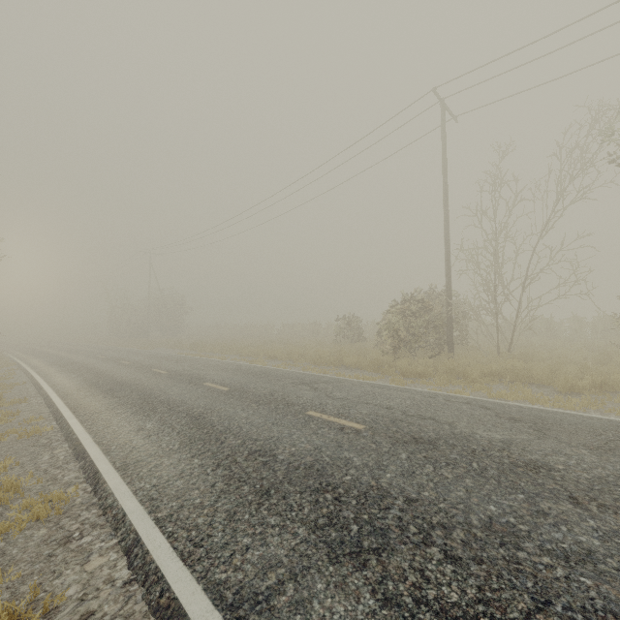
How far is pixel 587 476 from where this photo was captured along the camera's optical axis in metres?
3.83

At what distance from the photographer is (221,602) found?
2508mm

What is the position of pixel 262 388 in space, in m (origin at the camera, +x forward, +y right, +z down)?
(9.23, -1.43, 2.35)

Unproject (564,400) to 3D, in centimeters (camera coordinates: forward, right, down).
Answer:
(768, 630, 224)

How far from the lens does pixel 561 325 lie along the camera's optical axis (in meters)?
20.2

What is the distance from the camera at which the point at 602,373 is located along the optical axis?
8883mm

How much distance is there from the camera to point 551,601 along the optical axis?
2289 mm

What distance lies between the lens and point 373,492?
374cm

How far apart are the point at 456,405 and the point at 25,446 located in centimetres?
927

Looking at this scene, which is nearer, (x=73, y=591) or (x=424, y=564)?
(x=424, y=564)

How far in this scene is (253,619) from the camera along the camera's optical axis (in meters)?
2.34

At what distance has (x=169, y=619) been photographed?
2.46 m

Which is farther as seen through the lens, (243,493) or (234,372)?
(234,372)

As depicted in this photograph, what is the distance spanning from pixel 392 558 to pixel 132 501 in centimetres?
327

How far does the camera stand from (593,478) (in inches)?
149

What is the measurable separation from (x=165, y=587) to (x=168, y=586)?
0.03 metres

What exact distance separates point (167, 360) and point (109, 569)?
49.0 ft

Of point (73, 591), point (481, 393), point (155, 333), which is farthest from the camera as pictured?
point (155, 333)

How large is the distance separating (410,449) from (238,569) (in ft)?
9.65

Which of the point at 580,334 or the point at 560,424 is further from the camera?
the point at 580,334

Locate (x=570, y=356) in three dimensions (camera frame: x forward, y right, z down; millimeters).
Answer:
(11945, 10023, 1773)

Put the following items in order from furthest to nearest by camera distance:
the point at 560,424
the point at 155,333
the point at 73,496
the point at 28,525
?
the point at 155,333 > the point at 560,424 > the point at 73,496 > the point at 28,525
